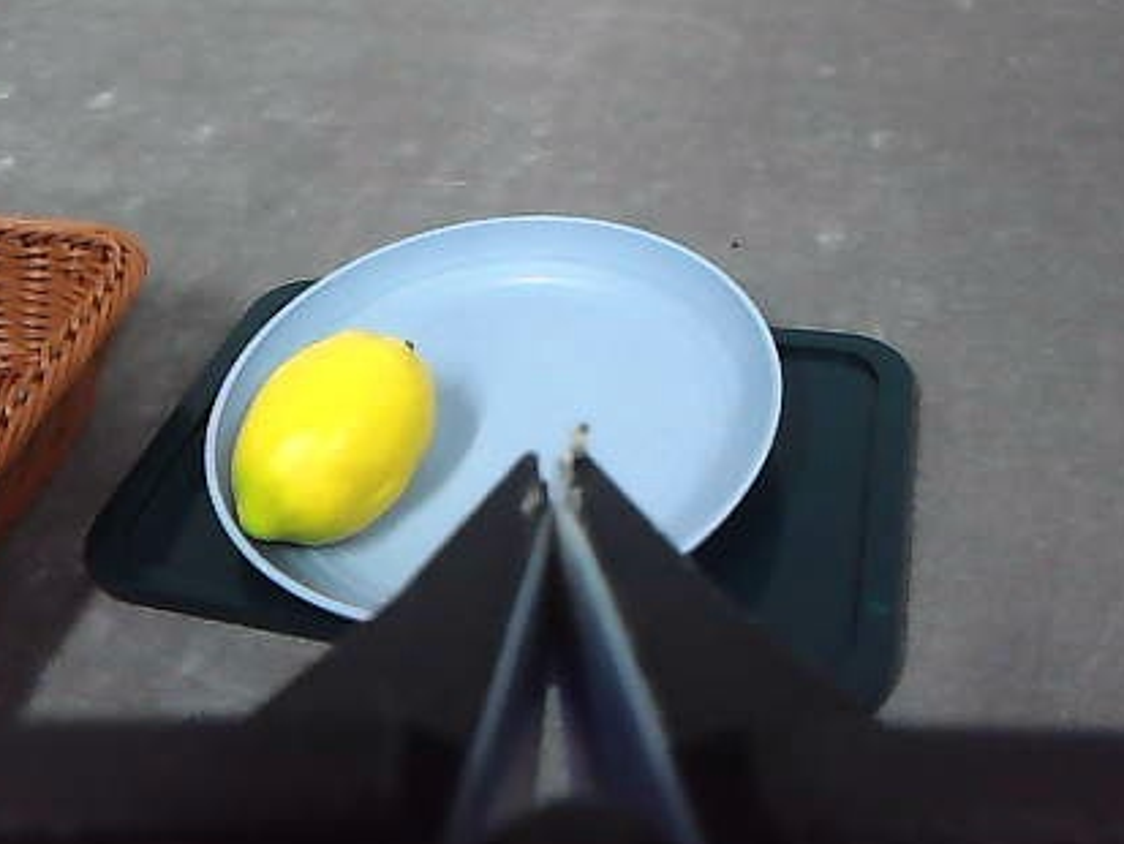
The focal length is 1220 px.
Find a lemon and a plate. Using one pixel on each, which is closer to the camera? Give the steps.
Lemon: pixel (333, 434), depth ~ 38.2 cm
Plate: pixel (602, 336), depth ~ 46.9 cm
Comparison: 38.2 < 46.9
Closer to the camera: lemon
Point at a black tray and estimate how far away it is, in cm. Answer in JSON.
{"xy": [847, 499], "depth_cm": 40.6}
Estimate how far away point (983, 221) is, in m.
0.528
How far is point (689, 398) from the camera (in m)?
0.436
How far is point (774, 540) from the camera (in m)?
0.395
